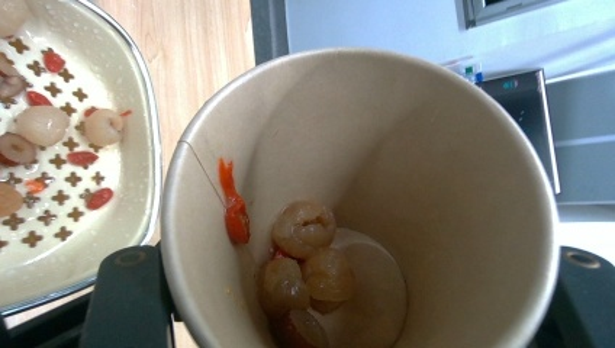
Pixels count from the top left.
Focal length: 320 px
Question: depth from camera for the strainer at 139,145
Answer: Somewhere near 7 inches.

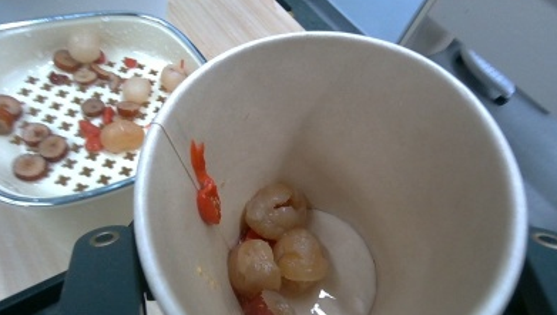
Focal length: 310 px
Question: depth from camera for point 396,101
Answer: Somewhere near 4 inches.

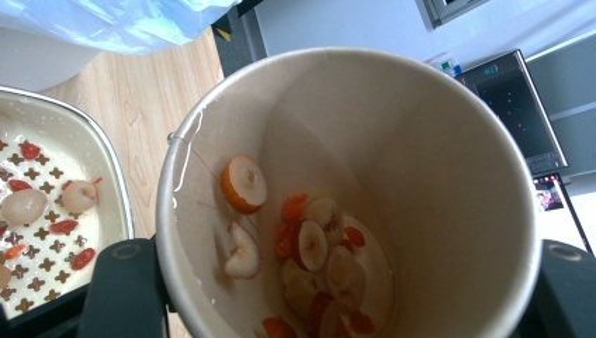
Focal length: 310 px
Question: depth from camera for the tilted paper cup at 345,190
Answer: Somewhere near 5 inches.

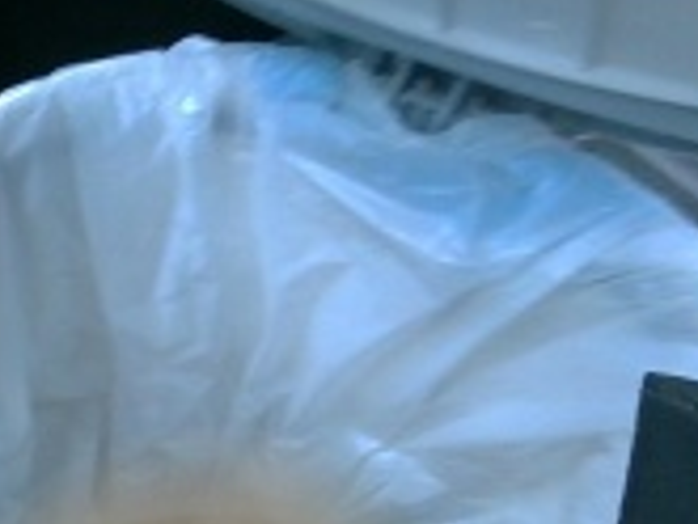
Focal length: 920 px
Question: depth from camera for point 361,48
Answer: Somewhere near 9 inches.

